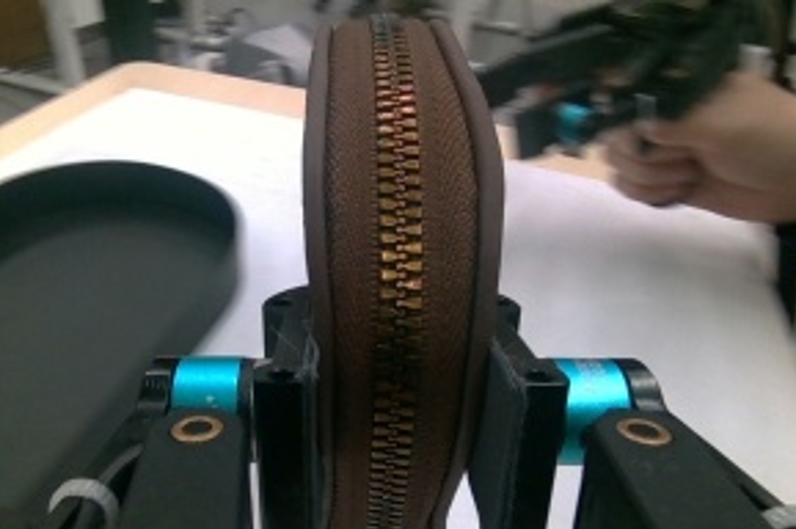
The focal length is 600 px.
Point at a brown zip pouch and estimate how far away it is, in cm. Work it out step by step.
Pixel: (403, 166)
Edges: (315, 319), (494, 319)
Apparent size = 494 − 315 = 179 px
Real size ≈ 2.5 cm
Distance = focal length × real size / apparent size = 600 × 2.5 / 179 = 8.4 cm
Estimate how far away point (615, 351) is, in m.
0.303
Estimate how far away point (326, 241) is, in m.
0.081
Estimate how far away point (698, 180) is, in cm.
32.0
